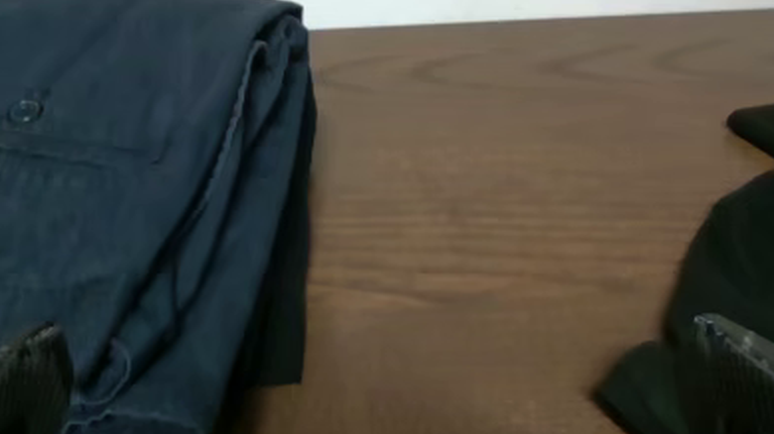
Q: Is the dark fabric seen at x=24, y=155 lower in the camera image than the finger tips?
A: no
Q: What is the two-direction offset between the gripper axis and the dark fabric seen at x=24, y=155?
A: left 0.147 meters, down 0.058 meters
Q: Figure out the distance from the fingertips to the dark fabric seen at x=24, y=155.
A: 0.228 meters
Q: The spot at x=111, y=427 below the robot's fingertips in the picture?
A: yes
